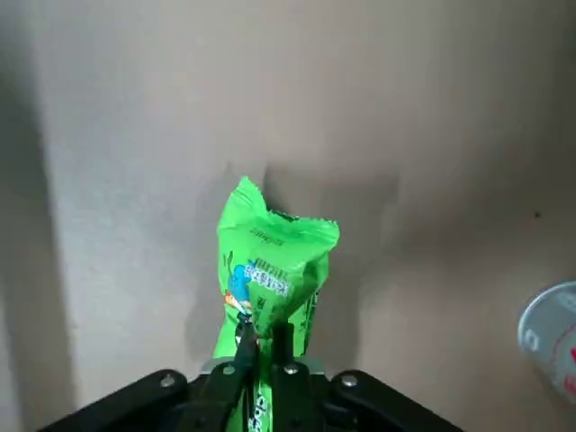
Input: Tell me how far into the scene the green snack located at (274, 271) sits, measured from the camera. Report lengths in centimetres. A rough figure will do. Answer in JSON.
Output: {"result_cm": 13}
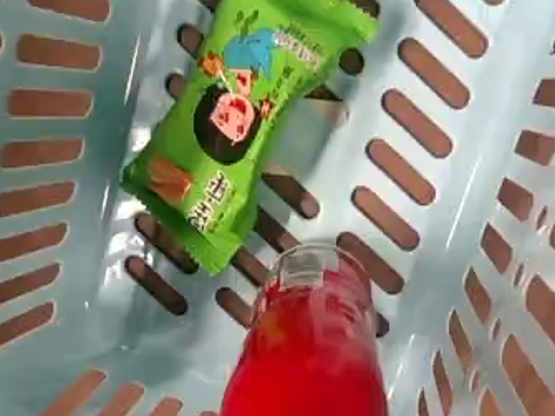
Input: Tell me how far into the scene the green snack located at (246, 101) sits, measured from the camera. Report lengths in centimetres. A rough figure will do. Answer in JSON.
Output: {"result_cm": 25}
